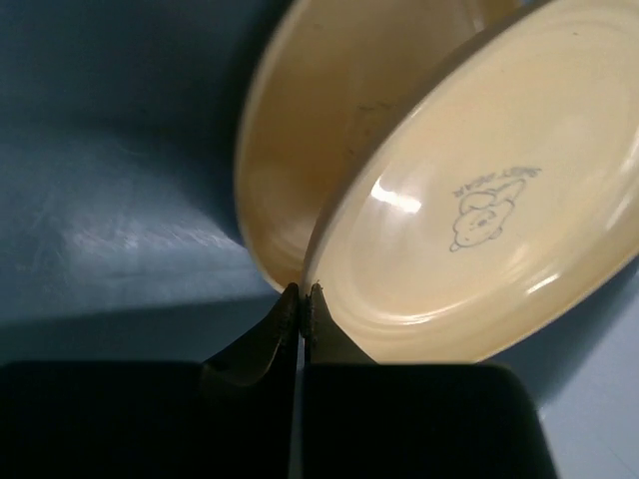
Of the two, pixel 116,20 and pixel 315,182, the farther is pixel 315,182.
Of the two, pixel 525,344 and pixel 482,319, the farther is pixel 525,344.
Of the two, pixel 292,254 and pixel 617,294, the farther is pixel 617,294.
